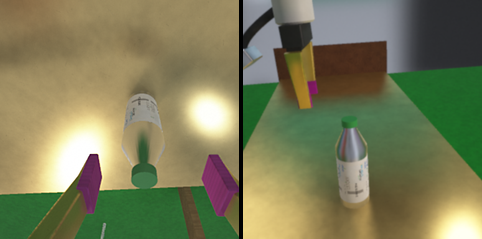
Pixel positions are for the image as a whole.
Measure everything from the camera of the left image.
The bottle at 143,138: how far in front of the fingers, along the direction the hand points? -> 3.4 in
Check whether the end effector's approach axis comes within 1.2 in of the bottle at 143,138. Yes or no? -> No
